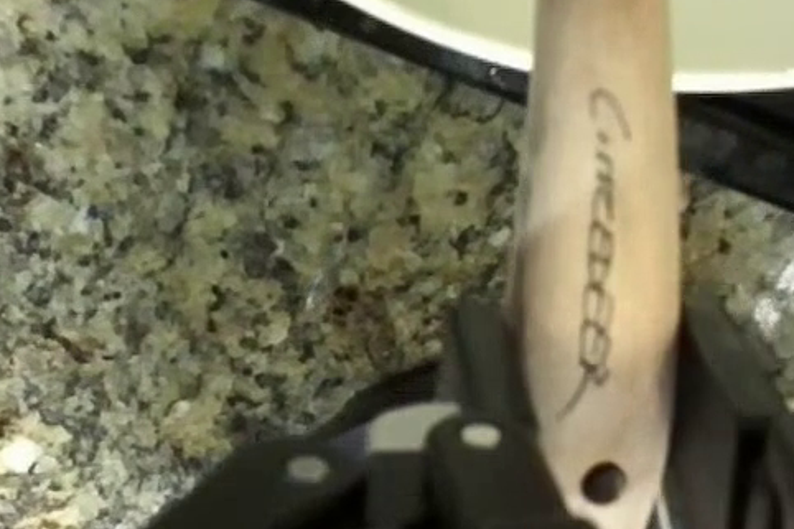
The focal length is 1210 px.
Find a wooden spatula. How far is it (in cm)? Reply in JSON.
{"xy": [600, 277], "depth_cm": 15.9}
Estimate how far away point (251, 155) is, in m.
0.371
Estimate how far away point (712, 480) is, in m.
0.149
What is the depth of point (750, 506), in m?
0.137
